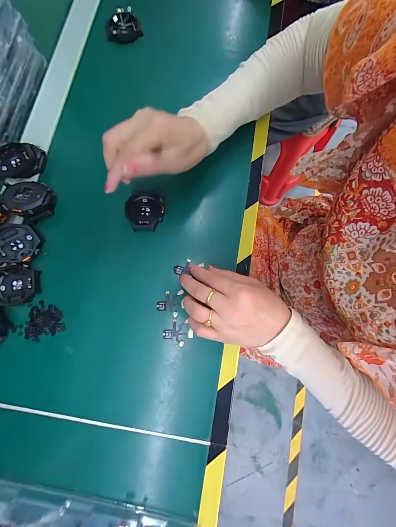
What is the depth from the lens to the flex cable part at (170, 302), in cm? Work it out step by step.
Edges: (176, 293), (175, 318)
Actual size across the line of sight ≈ 3.1 cm
Apparent size = √((176 - 175)² + (318 - 293)²) = 25 px
Focal length ≈ 230 px
Distance = focal length · actual size / apparent size = 230 · 3.1 / 25 = 28.5 cm
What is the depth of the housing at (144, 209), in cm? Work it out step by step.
Edges: (124, 210), (165, 210)
Actual size across the line of sight ≈ 5.4 cm
Apparent size = 165 - 124 = 41 px
Distance = focal length · actual size / apparent size = 230 · 5.4 / 41 = 30.3 cm
